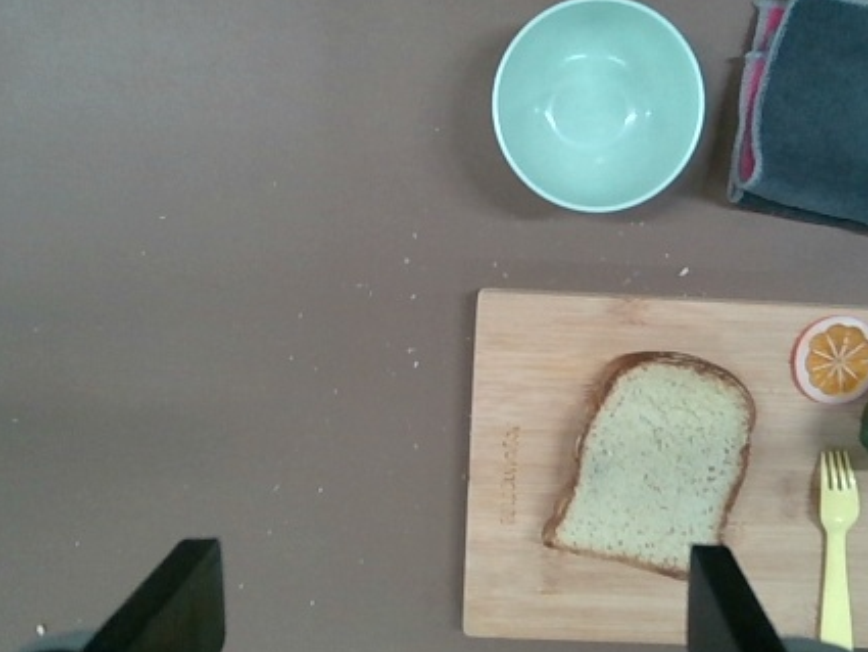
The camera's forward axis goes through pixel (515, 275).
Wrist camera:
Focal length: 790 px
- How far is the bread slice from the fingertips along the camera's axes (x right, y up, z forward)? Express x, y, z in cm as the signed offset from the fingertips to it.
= (10.4, -5.2, 33.8)
